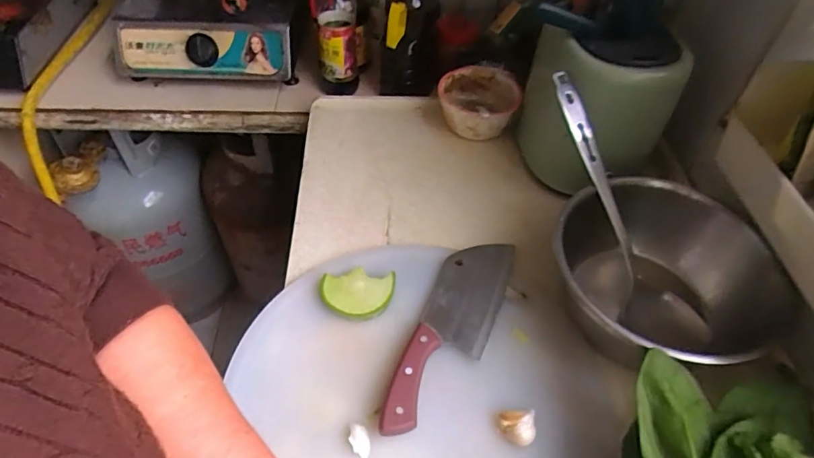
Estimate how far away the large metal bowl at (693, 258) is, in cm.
53.4
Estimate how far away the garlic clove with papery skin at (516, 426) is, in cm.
48.3
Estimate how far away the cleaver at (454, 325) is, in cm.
54.3
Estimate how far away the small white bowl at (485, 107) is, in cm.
78.2
